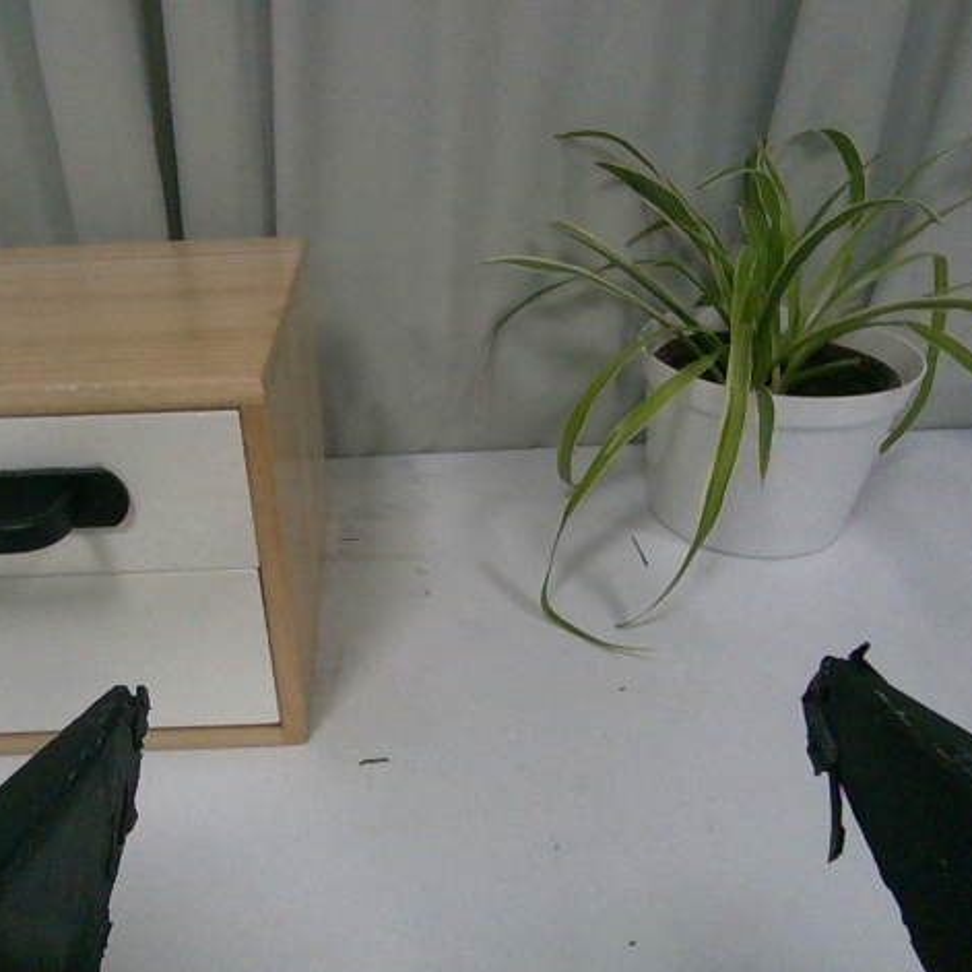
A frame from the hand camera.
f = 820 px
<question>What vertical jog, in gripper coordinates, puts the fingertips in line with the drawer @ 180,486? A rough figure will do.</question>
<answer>It's 10 centimetres down.</answer>
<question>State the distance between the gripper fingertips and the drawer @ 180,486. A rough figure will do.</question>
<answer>27 centimetres away.</answer>
